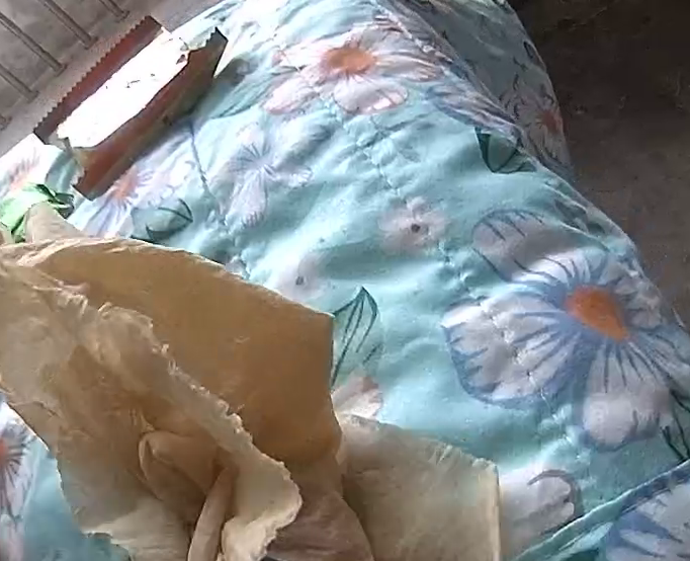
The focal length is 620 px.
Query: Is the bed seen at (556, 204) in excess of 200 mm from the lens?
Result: no
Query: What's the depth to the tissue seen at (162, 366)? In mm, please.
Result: I'd estimate 99 mm.
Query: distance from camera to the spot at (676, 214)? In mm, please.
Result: Maybe 683 mm.
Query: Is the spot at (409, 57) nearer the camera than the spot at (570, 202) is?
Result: no
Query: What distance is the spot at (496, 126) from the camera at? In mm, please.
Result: About 203 mm.
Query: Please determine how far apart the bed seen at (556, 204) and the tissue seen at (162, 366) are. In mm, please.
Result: 123 mm or so.
